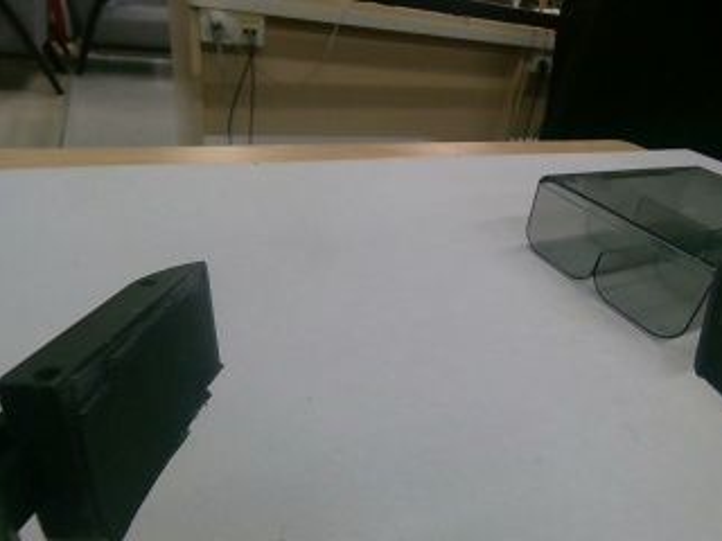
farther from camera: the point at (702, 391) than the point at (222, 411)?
Yes.
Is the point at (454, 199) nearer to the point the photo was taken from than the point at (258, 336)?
No.
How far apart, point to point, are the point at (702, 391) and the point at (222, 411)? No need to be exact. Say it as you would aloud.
Twenty-two centimetres.
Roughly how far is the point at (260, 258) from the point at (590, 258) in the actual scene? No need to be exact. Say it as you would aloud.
Nineteen centimetres.
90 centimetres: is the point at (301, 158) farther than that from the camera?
No.
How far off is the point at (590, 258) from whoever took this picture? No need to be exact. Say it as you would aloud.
Twenty-eight centimetres.
